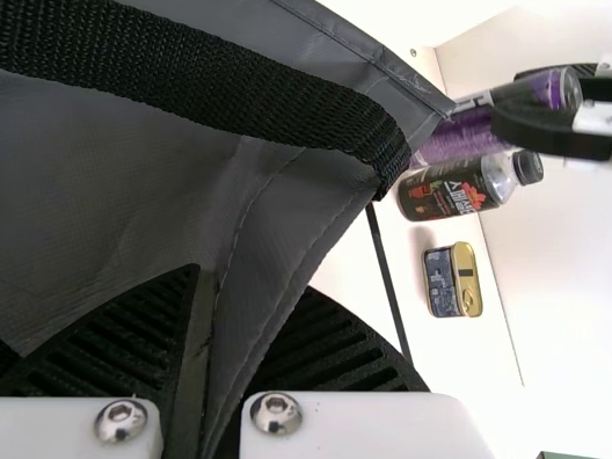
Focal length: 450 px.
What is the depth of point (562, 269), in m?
0.663
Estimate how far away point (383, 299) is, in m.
0.533
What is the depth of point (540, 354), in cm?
69.5
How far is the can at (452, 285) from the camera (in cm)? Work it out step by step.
Real size ≈ 8.6 cm
Endpoints: (446, 247), (457, 315)
Apparent size = sqrt((457 - 446)^2 + (315 - 247)^2) = 69 px
Distance = focal length * real size / apparent size = 450 * 8.6 / 69 = 56.1 cm
